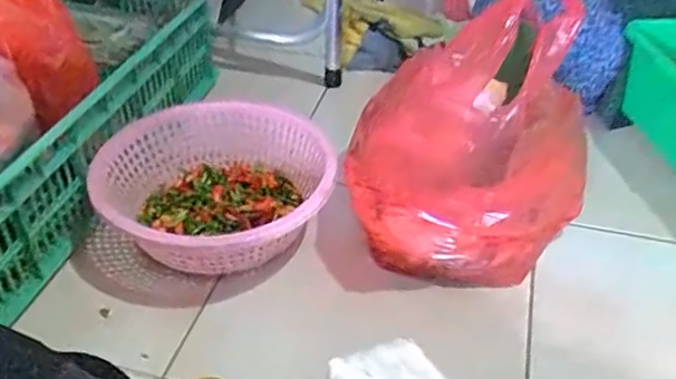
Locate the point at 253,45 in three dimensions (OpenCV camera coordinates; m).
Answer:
(-0.126, -0.217, 0.975)

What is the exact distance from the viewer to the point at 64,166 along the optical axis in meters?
0.627

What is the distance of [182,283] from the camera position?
635mm

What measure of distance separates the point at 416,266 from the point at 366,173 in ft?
0.345

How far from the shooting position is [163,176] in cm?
73.8

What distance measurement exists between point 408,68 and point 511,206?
0.163 metres

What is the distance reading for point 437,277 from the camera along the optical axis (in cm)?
63.5

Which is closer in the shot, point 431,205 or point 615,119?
point 431,205

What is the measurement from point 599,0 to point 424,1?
1.261ft

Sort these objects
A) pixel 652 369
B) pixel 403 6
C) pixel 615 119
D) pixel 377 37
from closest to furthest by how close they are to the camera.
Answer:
pixel 652 369
pixel 615 119
pixel 377 37
pixel 403 6

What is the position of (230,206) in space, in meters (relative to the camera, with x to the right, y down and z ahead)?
(-0.115, 0.018, 0.694)

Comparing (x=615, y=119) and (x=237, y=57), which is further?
(x=237, y=57)

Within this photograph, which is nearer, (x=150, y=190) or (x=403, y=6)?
(x=150, y=190)

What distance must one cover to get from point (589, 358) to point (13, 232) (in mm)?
530

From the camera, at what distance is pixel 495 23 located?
1.572 ft

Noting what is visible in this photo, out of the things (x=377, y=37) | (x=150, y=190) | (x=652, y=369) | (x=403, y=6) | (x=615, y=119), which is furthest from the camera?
(x=403, y=6)

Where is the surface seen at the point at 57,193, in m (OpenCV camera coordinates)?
(-0.273, 0.004, 0.633)

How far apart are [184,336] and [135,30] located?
48.8 centimetres

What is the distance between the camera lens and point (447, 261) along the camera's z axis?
24.50 inches

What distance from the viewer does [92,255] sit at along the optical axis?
0.667 metres

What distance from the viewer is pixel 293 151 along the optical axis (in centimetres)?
73.3

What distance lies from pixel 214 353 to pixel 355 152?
242 millimetres

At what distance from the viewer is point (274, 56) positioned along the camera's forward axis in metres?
0.974
